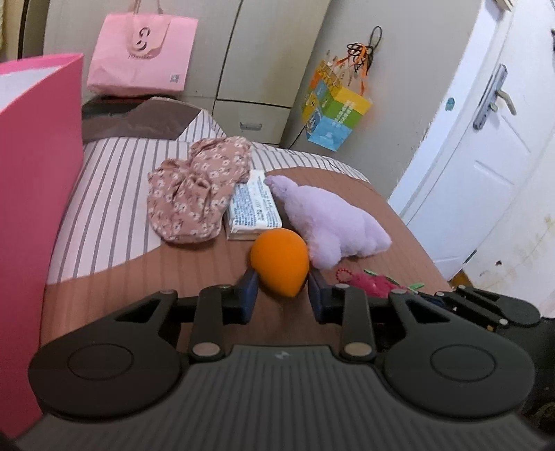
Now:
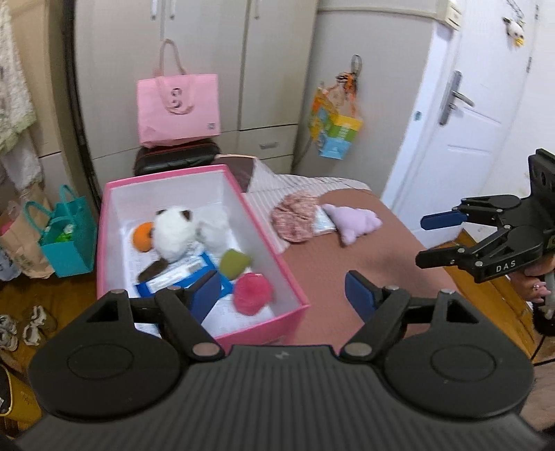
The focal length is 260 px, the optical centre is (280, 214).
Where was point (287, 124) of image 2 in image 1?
[278, 104]
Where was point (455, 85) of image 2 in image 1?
[498, 81]
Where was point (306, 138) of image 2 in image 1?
[298, 128]
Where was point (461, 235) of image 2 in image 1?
[458, 277]
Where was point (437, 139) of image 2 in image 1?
[466, 146]
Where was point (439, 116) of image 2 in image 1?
[475, 115]
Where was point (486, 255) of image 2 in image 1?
moved
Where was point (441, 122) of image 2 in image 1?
[475, 124]
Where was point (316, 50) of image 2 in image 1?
[330, 24]
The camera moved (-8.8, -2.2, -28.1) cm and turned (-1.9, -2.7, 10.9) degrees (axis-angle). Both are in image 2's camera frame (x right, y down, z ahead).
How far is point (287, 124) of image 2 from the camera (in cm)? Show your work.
Same point in image 1: (278, 104)
Lens distortion: too large to triangulate
Estimated depth ≈ 130.5 cm
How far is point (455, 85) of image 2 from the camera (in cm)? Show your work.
Same point in image 1: (498, 81)
Lens distortion: too large to triangulate
Estimated depth ≈ 67.8 cm
